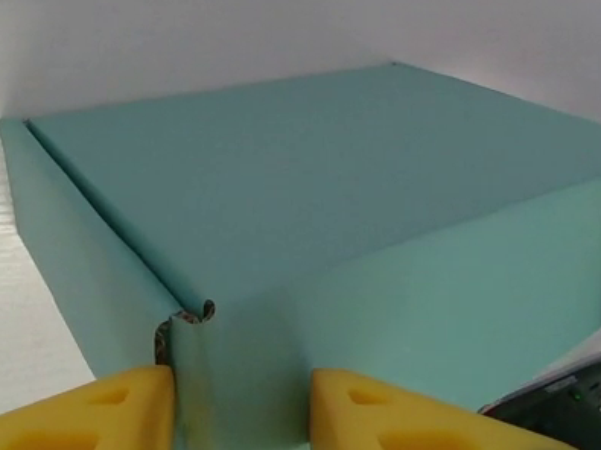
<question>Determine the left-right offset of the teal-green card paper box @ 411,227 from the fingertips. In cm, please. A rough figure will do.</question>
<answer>right 3 centimeters</answer>
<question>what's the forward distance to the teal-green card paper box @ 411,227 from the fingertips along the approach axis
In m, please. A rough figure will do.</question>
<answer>0.02 meters</answer>
